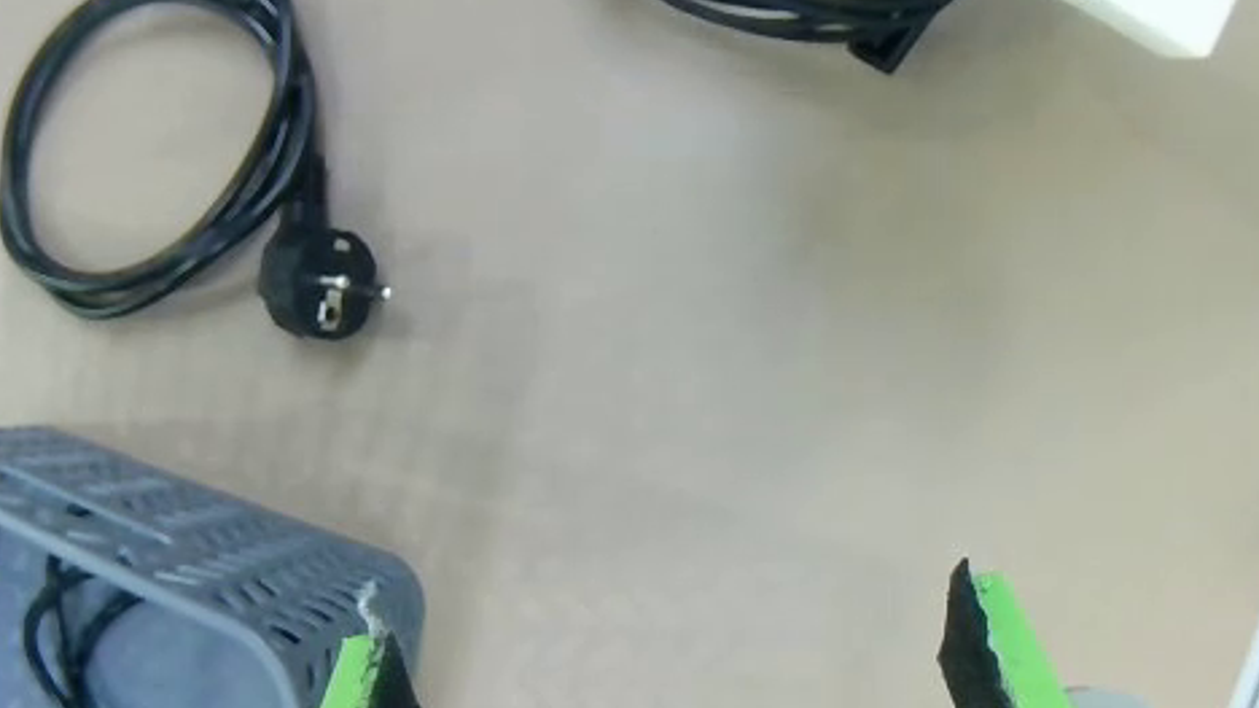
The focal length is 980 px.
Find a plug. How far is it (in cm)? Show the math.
Position in the image: (318, 284)
Endpoints: (304, 335), (341, 231)
Size in pixels = √((341 - 304)² + (335 - 231)²) = 110 px
True size ≈ 3.7 cm
Distance from the camera = focal length · true size / size in pixels = 980 · 3.7 / 110 = 33.0 cm
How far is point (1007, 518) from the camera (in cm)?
32.4
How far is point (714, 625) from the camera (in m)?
0.33
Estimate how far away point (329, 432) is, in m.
0.34
